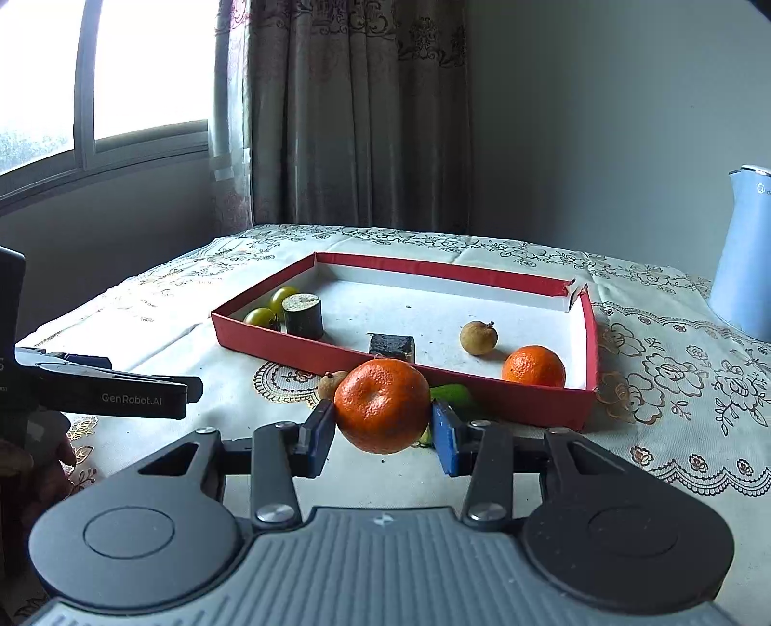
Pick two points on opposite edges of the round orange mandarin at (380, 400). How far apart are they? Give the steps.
Real size ≈ 3.6 cm
Opposite edges: (358, 366), (409, 446)
Apparent size = √((409 − 358)² + (446 − 366)²) = 95 px
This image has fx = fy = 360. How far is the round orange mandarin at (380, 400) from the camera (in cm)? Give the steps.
Depth = focal length × real size ÷ apparent size = 360 × 3.6 ÷ 95 = 13.6 cm
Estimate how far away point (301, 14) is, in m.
0.609
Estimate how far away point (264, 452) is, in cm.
7.9
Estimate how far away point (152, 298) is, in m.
0.415
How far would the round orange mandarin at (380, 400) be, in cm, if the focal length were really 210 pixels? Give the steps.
Depth = focal length × real size ÷ apparent size = 210 × 3.6 ÷ 95 = 8.0 cm
